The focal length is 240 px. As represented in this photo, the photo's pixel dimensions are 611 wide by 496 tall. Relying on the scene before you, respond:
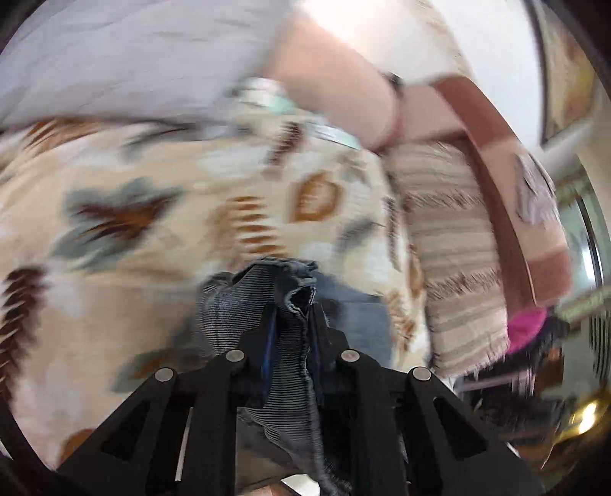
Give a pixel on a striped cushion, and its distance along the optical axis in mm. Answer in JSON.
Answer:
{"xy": [451, 260], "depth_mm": 538}

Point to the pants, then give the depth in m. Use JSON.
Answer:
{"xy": [238, 312], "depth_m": 0.129}

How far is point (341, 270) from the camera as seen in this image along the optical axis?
0.40 metres

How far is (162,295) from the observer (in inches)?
8.32

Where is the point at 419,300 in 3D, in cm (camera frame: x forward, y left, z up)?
(52.2, -31.7, -12.8)

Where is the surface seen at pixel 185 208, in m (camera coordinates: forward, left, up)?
(0.263, 0.132, 0.050)

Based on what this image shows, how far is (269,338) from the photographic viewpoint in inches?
3.50

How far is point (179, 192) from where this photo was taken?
0.26 metres

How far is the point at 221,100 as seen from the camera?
0.26m

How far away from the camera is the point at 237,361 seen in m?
0.07

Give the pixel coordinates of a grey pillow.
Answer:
(134, 57)

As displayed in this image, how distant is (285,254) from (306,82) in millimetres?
421

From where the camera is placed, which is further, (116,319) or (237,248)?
(237,248)

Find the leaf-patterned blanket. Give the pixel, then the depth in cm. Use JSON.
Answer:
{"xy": [153, 198], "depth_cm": 23.9}

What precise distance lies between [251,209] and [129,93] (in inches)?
9.31

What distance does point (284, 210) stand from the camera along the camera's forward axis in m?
0.37

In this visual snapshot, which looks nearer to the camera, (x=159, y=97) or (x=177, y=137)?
(x=159, y=97)

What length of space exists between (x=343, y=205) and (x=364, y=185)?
0.458ft

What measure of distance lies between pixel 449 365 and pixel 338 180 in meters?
0.54

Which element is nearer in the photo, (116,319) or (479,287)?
(116,319)

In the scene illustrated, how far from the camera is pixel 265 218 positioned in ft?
1.11
